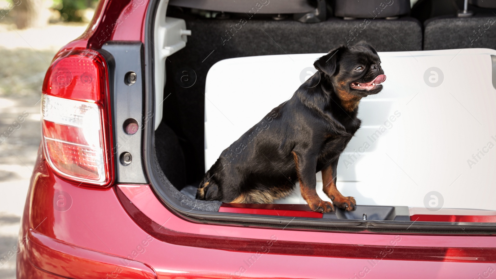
**The taillight lens vs the black dog, which is nearer the lens?**
It's the taillight lens.

**Estimate the camera's range to point <140, 126>.**
I'd estimate 1.42 meters.

**How far back from point <136, 63> is point <298, 3> along the optical axis?**
by 0.58 meters

**what is distance of point <454, 99> to the camera**
Maybe 1.71 meters.

**If you measured straight from point <454, 99> to the taillight lens seen at <77, 117> with a ruler, what would you get?**
Looks like 1.11 meters.

**How far from the black dog seen at <300, 136> is point <140, 126>?**
Close to 0.48 meters.

